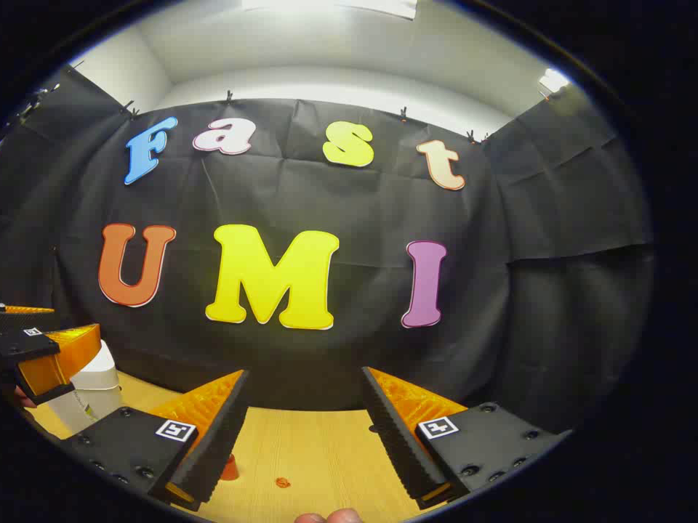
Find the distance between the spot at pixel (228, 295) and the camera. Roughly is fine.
Looks like 56 cm.
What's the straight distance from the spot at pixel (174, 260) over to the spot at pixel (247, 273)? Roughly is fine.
24 cm
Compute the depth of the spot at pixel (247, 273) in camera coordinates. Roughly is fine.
Looks like 58 cm.
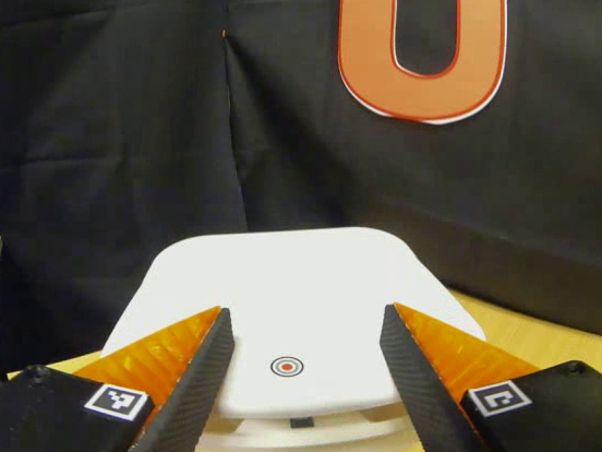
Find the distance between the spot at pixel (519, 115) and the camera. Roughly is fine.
Looks like 35 cm.
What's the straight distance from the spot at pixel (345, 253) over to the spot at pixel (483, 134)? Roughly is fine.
29 cm
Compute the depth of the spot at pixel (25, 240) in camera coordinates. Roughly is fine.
Looks like 70 cm.
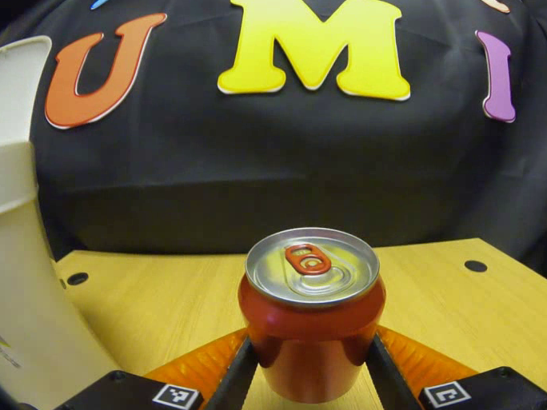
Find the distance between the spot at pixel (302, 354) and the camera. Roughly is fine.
Looks like 8 cm.
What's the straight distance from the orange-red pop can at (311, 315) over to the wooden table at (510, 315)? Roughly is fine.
42 cm
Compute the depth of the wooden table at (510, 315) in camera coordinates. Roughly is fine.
Looks like 24 cm.
